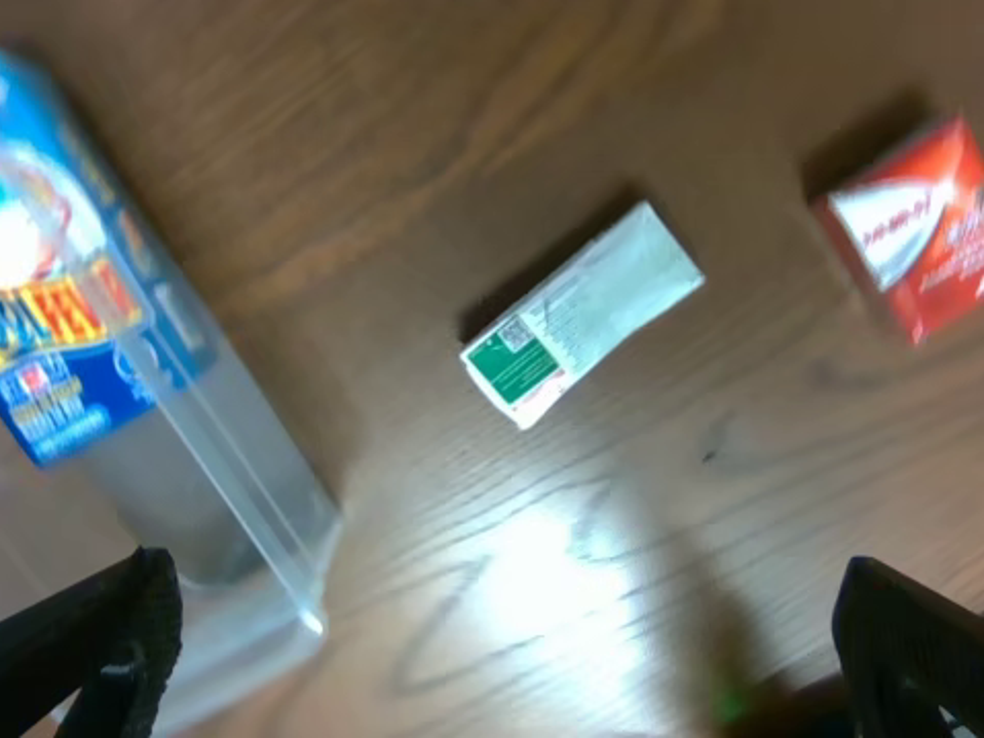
Input: How long is the green-white packet at (x=627, y=276)? A rough figure will do.
Output: Roughly 121 mm
Input: 20 mm: is the green-white packet at (x=627, y=276) wider than that? Answer yes or no.
Output: Yes
Input: In the actual world, the red packet at (x=929, y=237) is how far from the green-white packet at (x=627, y=276)? A rough figure will do.
Output: Roughly 147 mm
